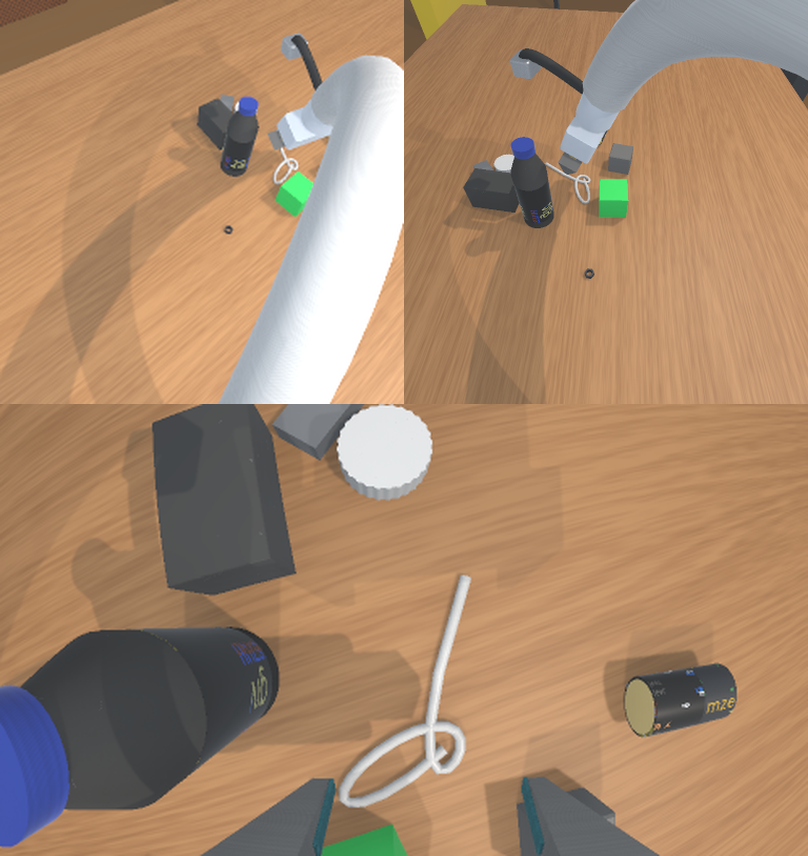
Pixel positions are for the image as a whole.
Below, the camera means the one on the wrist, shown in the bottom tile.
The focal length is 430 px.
to point at the cap how must the gripper move in left right and up down
In cm, please. Digits only. Count right and up as positive.
Answer: (-2.1, 10.9)
to point at the block at column 219, row 498 how must the gripper move in left right and up down
In cm, please. Digits only. Use signs: + is right and up.
Answer: (-8.3, 9.5)
Give the distance from the end effector fingertips to the battery. In cm, please. Digits only.
Answer: 14.0
